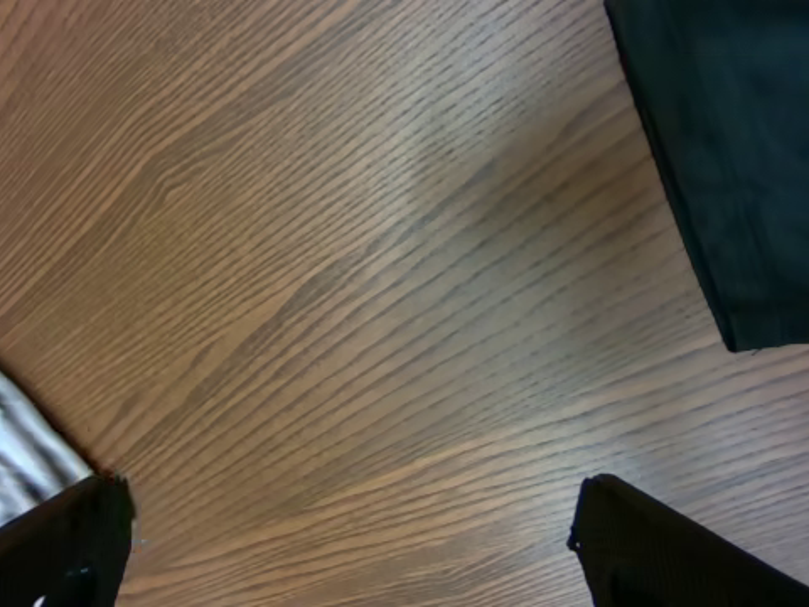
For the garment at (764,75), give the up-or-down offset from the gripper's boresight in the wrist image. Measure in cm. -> Move 6.4 centimetres up.
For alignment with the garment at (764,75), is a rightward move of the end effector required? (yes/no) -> yes
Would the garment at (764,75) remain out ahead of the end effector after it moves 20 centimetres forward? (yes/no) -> no
